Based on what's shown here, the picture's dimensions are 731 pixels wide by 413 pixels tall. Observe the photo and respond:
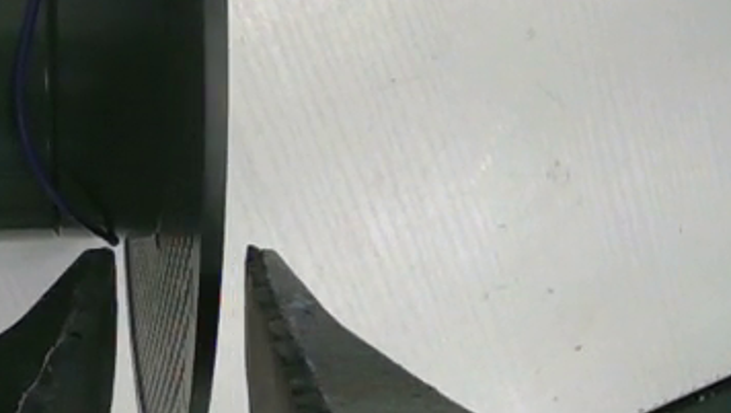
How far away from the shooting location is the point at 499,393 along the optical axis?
0.384 meters

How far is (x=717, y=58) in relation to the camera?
380 millimetres

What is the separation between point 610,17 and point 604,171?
0.060 metres

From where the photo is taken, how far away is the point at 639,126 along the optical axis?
0.376m

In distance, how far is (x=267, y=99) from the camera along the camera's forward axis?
326mm

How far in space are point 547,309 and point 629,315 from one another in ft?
0.121

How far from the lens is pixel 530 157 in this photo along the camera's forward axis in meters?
0.364

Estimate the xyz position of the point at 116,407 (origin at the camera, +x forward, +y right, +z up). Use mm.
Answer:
(334, -96, -77)

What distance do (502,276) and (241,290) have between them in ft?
0.346

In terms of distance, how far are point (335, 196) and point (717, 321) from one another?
17.7cm

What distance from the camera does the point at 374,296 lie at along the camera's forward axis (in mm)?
357

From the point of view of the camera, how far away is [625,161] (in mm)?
378

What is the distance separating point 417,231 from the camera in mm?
356

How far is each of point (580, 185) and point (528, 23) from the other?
69 mm

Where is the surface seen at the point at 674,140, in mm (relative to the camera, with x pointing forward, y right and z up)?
(382, 120, 27)

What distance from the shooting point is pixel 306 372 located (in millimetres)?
92

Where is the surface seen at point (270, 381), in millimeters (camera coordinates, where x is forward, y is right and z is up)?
(103, -11, -20)

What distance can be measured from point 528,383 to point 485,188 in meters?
0.086
